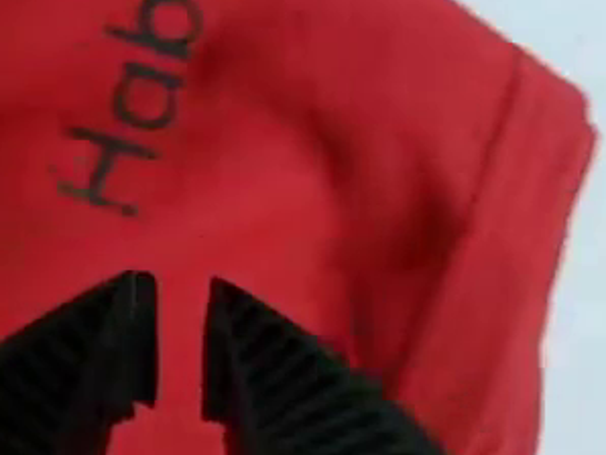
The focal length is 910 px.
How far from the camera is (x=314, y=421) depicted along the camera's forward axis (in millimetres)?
103

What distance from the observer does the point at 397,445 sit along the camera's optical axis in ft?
0.328

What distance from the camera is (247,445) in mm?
99

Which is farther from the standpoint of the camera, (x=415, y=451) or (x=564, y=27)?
(x=564, y=27)

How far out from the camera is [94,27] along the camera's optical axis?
171mm

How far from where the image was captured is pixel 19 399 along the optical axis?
10.3 centimetres

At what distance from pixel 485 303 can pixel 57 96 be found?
3.59 inches

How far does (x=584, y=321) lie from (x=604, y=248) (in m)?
0.019

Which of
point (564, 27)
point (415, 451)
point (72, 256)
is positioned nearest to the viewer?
point (415, 451)

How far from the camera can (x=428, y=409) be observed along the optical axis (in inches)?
7.08

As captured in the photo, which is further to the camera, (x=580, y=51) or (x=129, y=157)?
(x=580, y=51)

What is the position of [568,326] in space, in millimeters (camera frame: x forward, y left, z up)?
(230, -63, -23)

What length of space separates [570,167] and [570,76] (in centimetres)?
5.2

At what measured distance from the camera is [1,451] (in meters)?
0.095

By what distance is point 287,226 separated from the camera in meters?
0.182

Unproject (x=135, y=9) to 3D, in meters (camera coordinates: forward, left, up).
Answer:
(0.173, 0.032, 0.042)

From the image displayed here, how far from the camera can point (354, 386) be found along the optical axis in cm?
10.9

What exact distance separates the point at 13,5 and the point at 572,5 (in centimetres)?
14.0

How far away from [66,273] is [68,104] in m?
0.032

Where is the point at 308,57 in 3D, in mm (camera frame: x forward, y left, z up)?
(177, -1, 33)

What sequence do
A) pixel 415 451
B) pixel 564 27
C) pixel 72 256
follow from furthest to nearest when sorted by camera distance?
pixel 564 27
pixel 72 256
pixel 415 451
